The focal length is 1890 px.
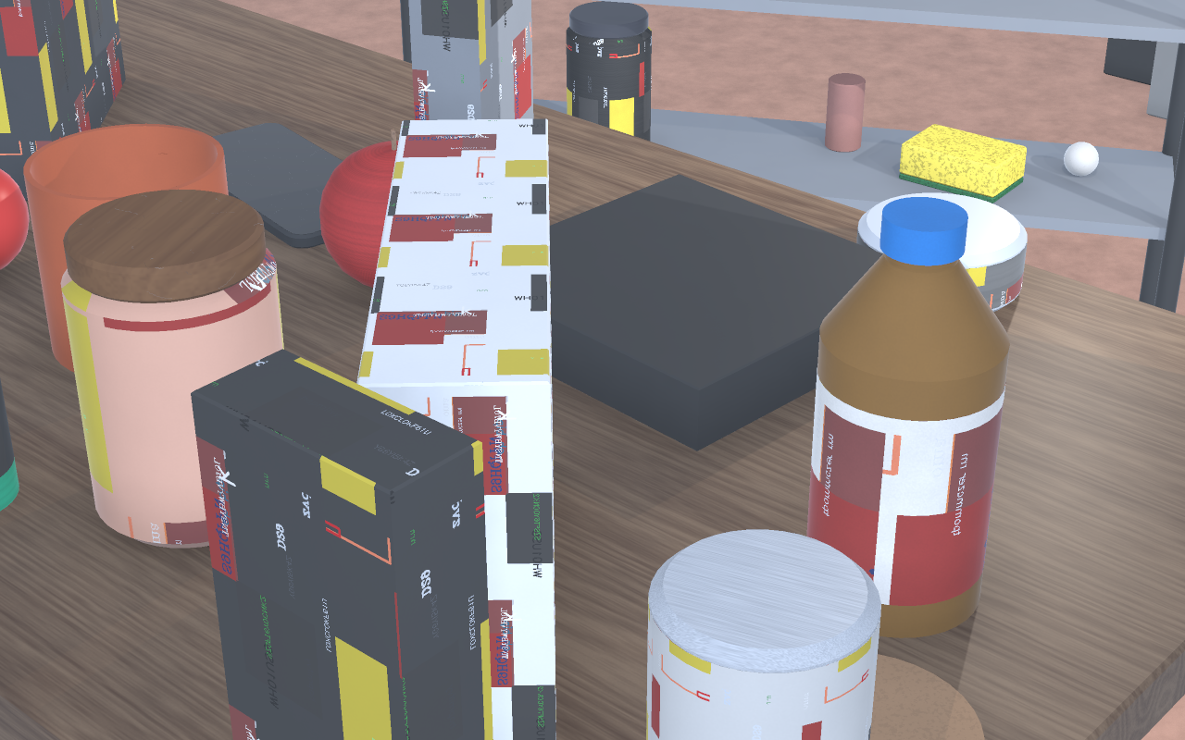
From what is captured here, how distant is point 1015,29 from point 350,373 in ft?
3.456

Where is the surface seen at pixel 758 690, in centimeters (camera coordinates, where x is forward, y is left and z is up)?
(51.3, -4.5, -8.7)

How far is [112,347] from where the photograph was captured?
720 millimetres

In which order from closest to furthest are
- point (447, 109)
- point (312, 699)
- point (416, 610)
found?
point (416, 610), point (312, 699), point (447, 109)

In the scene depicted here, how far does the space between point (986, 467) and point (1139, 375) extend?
0.232 m

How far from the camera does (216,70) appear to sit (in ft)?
4.126

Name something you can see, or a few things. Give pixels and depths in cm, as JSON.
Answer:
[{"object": "jar", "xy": [160, 340], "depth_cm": 71.6}]

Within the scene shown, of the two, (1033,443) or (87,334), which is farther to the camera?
(1033,443)

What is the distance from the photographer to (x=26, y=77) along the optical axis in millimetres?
1036

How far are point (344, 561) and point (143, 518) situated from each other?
0.268m

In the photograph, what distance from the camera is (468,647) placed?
53.5 cm

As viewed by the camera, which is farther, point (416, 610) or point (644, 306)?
point (644, 306)

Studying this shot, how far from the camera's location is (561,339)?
0.876m

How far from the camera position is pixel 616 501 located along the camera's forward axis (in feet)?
2.618

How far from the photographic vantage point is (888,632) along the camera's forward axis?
0.714 metres

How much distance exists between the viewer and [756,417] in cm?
85.5

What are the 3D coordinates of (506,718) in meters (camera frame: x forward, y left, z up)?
(0.620, 0.028, -0.114)

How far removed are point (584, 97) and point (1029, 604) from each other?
127.0cm
